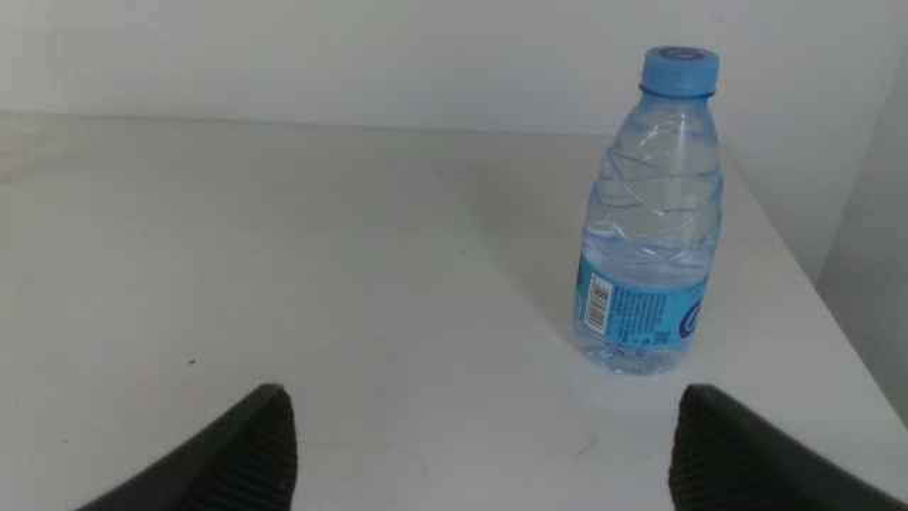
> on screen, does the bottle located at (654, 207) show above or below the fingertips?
above
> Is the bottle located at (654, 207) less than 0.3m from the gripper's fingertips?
yes
